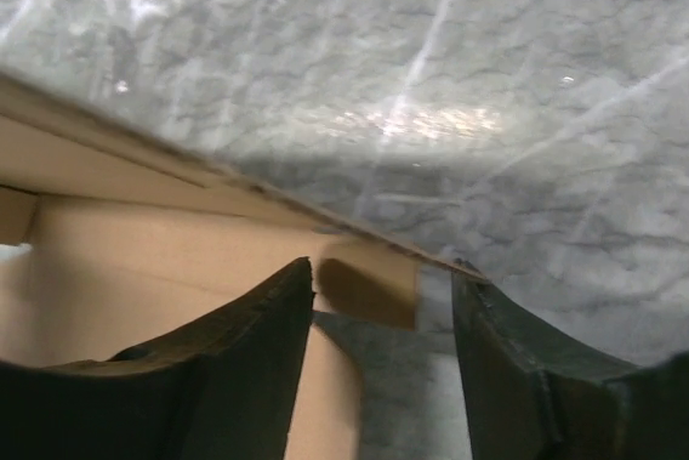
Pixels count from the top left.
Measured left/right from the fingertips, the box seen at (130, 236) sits 0.118 m left.
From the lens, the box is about 0.219 m away.
